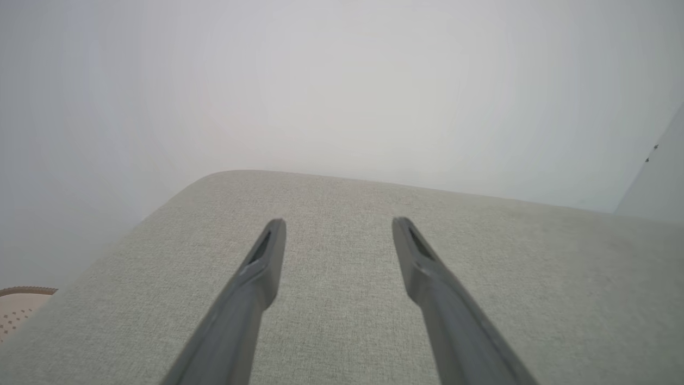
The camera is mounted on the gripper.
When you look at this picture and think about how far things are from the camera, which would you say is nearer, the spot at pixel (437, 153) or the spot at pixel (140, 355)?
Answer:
The spot at pixel (140, 355)
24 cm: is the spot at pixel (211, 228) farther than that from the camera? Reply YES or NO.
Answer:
YES
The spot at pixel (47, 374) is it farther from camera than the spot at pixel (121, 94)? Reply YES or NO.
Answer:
NO
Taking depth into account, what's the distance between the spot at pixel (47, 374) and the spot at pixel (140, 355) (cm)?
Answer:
7.3 cm
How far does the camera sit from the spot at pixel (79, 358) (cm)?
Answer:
21.2 cm
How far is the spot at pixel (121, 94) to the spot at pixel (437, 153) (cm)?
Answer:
78.9 cm
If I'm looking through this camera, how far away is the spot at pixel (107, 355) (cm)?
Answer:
21.5 cm
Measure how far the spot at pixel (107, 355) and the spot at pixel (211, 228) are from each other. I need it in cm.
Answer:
17.3 cm
